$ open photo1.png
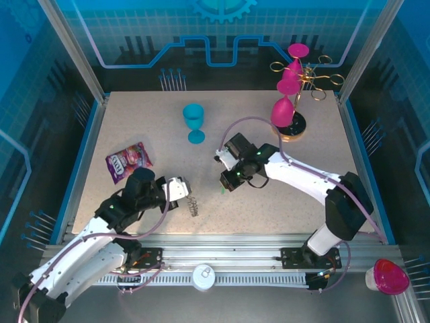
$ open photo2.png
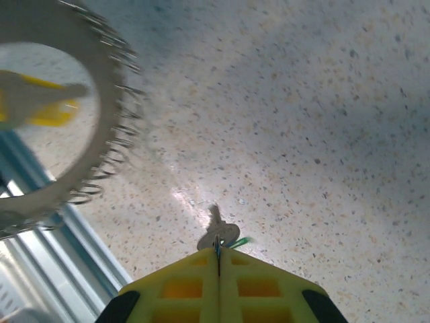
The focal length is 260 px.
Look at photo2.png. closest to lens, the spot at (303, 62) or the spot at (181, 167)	The spot at (303, 62)
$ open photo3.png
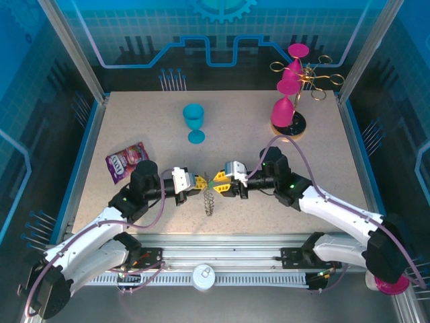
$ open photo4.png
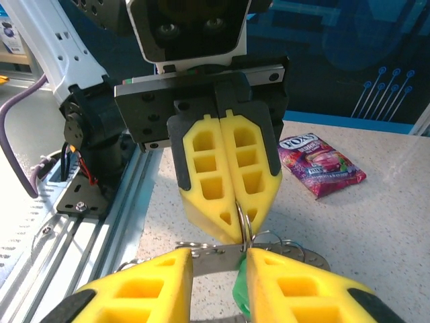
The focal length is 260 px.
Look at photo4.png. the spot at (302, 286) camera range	7.3 centimetres
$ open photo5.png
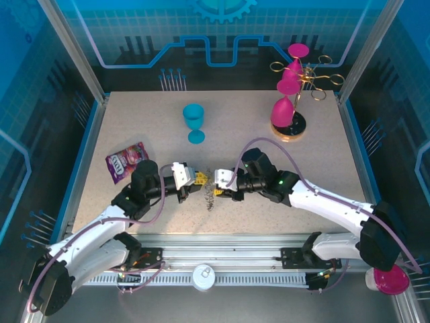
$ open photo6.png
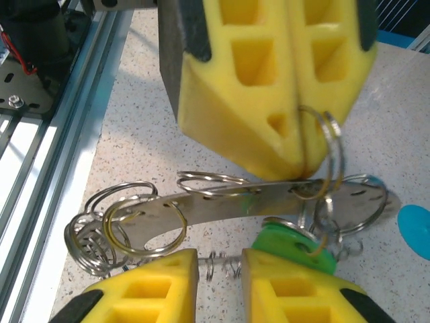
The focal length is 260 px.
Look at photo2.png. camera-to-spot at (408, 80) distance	16.3 centimetres
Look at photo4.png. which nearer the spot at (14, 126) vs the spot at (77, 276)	The spot at (77, 276)
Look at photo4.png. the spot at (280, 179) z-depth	12.6 centimetres
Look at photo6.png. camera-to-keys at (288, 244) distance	8.6 centimetres
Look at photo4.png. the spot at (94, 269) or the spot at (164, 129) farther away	The spot at (94, 269)
